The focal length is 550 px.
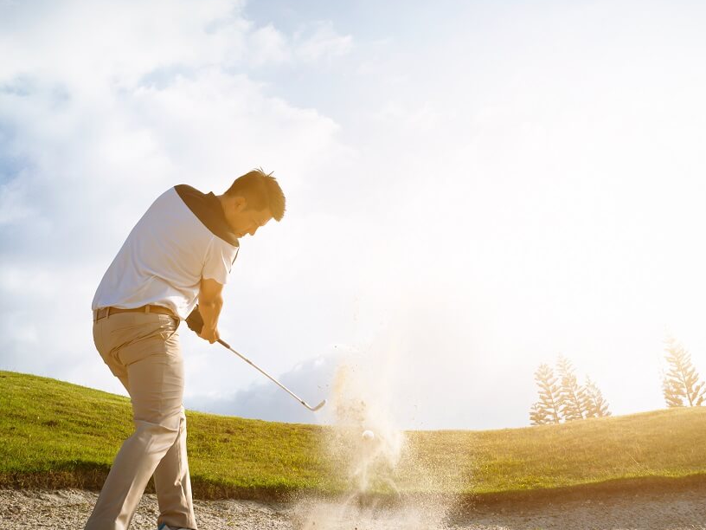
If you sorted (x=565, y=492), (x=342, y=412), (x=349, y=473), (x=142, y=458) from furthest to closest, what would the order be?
(x=349, y=473) → (x=565, y=492) → (x=342, y=412) → (x=142, y=458)

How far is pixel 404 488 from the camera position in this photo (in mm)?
12557

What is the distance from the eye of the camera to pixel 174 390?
441 cm

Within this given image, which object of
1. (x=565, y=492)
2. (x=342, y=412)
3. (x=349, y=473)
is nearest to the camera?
(x=342, y=412)

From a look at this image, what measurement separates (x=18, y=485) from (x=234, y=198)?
24.4ft

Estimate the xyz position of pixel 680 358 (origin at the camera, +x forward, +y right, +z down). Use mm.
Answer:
(53486, 33338, 9583)

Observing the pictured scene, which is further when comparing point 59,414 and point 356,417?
point 59,414

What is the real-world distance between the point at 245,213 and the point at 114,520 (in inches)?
97.6

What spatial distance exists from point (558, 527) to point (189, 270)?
350 inches

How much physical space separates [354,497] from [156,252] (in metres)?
8.97

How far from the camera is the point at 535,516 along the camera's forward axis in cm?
1084

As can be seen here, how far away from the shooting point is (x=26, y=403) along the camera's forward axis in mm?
15424

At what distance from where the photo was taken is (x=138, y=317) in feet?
14.2

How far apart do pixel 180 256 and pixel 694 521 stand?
1003 cm

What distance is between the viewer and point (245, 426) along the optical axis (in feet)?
61.4

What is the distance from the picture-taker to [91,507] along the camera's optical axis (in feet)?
29.3

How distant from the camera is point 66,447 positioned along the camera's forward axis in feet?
37.6

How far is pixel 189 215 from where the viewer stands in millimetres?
4597

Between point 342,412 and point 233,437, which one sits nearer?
point 342,412

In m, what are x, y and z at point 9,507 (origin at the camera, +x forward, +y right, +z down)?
(8.56, -5.05, 3.59)

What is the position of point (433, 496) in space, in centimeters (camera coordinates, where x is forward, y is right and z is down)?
(1256, 188, 535)

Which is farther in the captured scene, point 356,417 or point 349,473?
point 349,473

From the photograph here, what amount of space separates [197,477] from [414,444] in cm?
861
